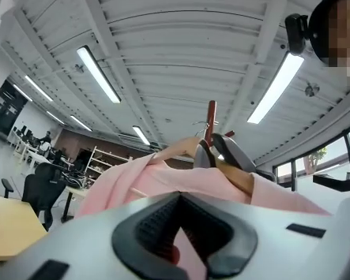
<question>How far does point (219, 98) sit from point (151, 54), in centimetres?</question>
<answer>130.9 centimetres.</answer>
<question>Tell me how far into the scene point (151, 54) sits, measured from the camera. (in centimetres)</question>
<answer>147.0 centimetres.</answer>
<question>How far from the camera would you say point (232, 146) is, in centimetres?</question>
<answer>14.0 centimetres.</answer>
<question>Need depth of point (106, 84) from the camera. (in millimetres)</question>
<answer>1719 millimetres.</answer>
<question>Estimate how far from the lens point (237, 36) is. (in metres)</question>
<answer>0.957 metres.</answer>
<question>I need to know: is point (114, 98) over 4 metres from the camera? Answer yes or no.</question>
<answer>No.</answer>
